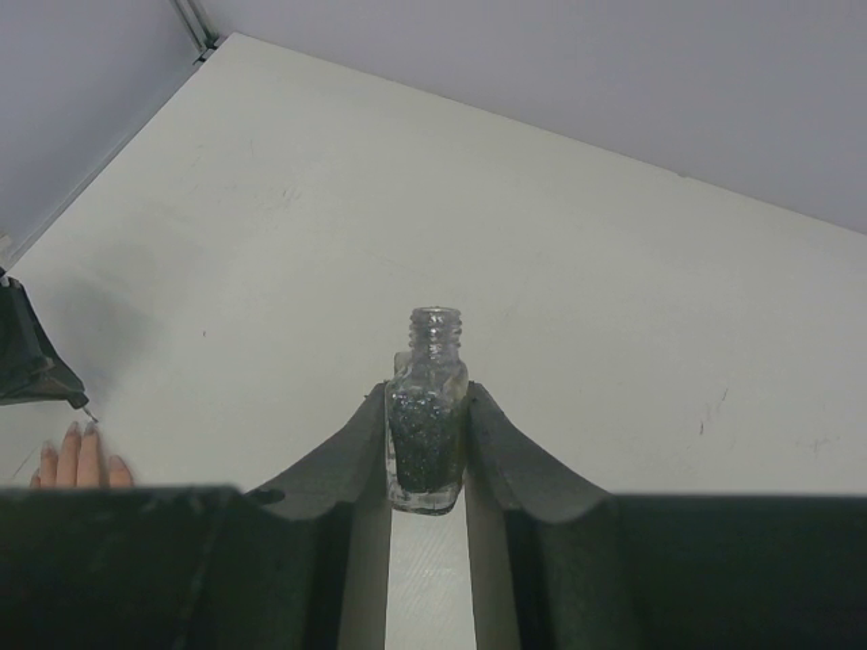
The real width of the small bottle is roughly 1.8 cm.
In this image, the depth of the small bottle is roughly 11.5 cm.
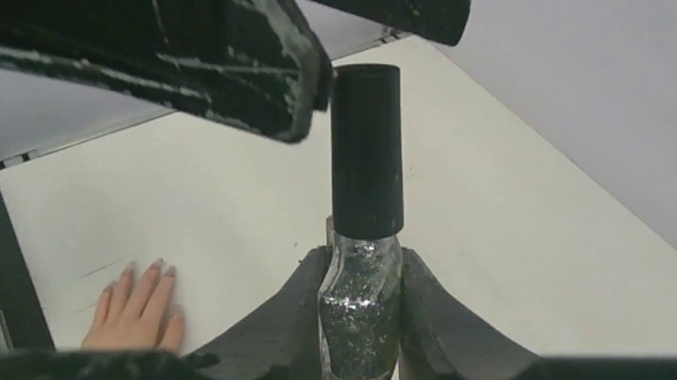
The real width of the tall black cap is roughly 1.5 cm.
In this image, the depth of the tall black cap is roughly 10.8 cm.
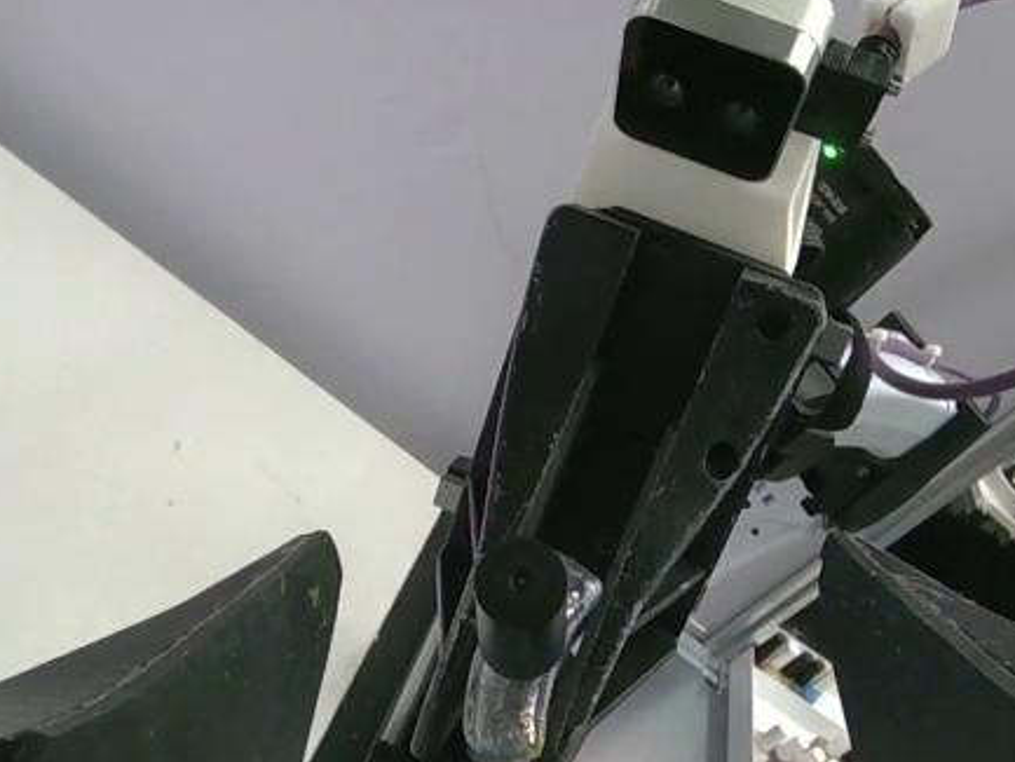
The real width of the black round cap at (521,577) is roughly 1.4 cm.
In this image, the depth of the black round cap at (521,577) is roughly 15.2 cm.
